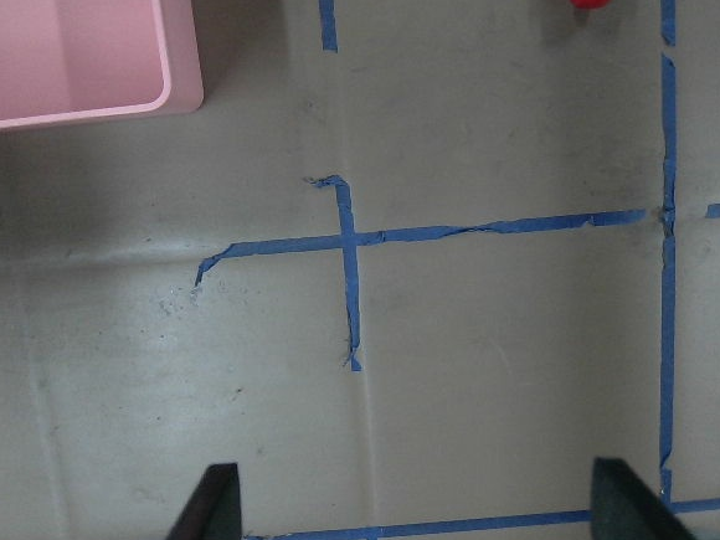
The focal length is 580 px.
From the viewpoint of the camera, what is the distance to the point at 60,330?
444mm

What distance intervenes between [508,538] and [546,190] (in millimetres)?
283

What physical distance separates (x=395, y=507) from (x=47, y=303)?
0.314 m

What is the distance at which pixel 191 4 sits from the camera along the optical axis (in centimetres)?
40.0

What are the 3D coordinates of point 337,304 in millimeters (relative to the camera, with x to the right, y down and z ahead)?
(-17, 26, 439)

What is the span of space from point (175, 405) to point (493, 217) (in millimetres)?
284

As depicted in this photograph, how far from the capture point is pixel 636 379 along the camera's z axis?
0.447 metres

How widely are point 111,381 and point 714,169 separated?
18.96 inches

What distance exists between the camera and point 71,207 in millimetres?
428

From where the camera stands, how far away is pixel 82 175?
1.389ft

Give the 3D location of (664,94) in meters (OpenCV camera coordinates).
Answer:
(0.218, -0.126, 0.408)

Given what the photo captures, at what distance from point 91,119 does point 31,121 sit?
0.036 metres

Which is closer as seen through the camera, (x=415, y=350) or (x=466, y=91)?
(x=466, y=91)

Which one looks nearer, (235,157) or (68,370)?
(235,157)

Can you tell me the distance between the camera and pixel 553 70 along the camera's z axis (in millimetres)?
406

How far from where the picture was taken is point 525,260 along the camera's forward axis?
1.414ft

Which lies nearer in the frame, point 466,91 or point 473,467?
point 466,91

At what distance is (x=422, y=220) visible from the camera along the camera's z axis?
426mm

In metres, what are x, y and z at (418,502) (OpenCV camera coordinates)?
(0.048, 0.188, 0.467)

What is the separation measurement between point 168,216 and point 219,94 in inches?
3.78

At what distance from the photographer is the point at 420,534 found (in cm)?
47.4
